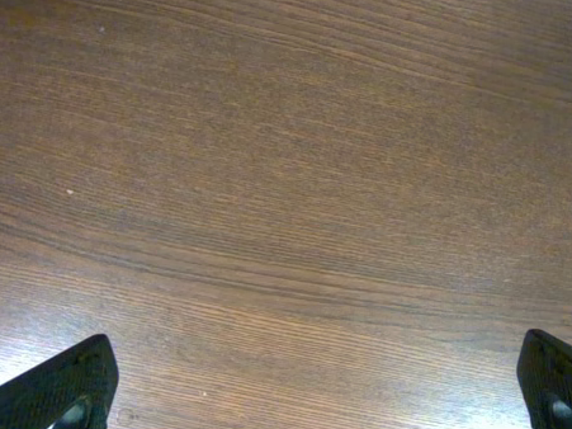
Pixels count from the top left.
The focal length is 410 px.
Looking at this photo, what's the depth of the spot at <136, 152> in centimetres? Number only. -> 27.7
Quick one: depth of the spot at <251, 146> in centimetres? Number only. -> 27.3
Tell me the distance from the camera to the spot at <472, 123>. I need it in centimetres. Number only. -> 26.4
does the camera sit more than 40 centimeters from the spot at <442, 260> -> No
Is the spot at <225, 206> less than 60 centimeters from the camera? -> Yes
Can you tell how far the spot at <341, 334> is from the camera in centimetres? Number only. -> 27.1
